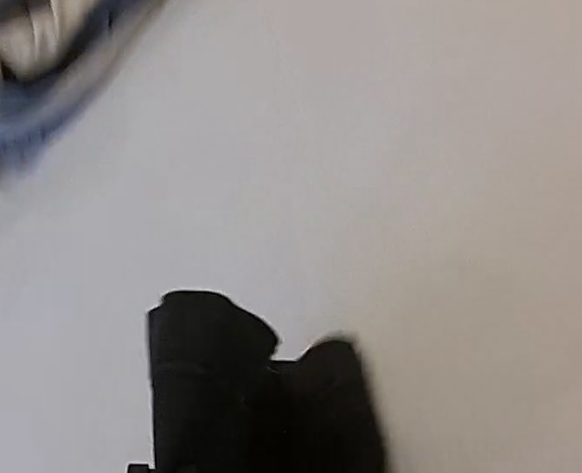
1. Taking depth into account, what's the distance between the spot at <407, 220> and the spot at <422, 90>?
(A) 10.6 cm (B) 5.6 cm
A
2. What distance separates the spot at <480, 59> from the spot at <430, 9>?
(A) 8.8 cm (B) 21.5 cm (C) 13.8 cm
A
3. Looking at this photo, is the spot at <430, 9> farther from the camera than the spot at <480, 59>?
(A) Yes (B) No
A
